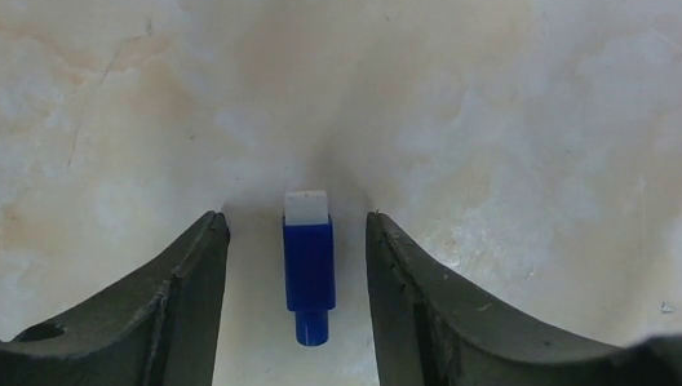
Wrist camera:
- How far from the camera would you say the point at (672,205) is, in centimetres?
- 16 cm
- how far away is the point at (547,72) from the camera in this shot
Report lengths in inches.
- 6 in
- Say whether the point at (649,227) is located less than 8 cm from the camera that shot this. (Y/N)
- N
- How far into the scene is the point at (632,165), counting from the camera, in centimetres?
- 16 cm
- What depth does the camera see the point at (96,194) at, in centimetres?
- 15 cm
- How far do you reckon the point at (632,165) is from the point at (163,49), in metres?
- 0.13 m
